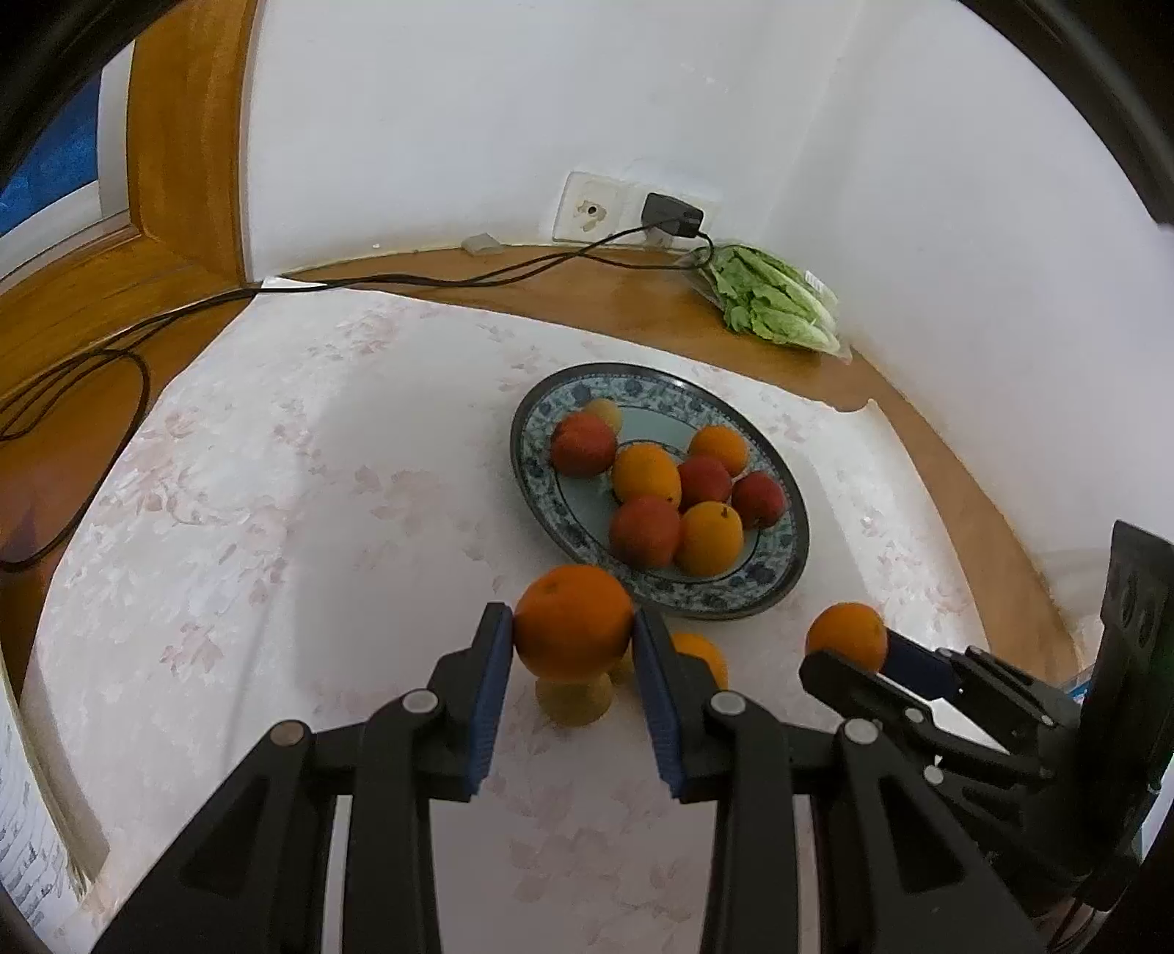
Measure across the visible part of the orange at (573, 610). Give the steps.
Real size ≈ 3.3 cm
Edge pixels: (573, 565), (573, 681)
Size in pixels = 681 − 565 = 116 px
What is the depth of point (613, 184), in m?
0.43
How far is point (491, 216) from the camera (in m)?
0.40
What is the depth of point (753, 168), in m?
0.50
